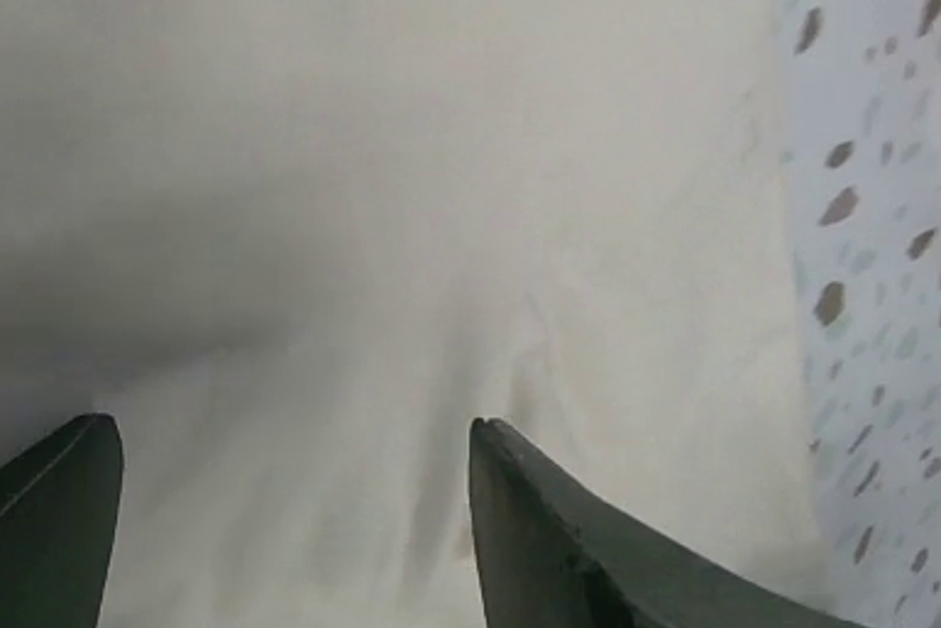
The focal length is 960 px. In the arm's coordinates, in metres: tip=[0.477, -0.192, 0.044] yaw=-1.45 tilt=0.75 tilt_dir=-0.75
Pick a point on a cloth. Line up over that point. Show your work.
Cloth: at (255, 72)
Going straight down, the gripper lands at: (200, 362)
Error right in the picture ≈ 0.012 m
Error up in the picture ≈ 0.051 m
Picture right, in the arm's axes = (cos(yaw), sin(yaw)) = (cos(-1.45), sin(-1.45)) = (0.121, -0.993)
Picture up, in the arm's axes = (-sin(yaw), cos(yaw)) = (0.993, 0.121)
Move = error right · picture right + error up · picture up = 0.012 · (0.121, -0.993) + 0.051 · (0.993, 0.121) = (0.052, -0.006) m
Goal = tip + move = (0.477, -0.192) + (0.052, -0.006) = (0.529, -0.198) m
Distance to move = √(0.052² + (-0.006)²) = 0.052 m
Lined up before moving (within 0.02 m)? 0.052 ≥ 0.02, so no
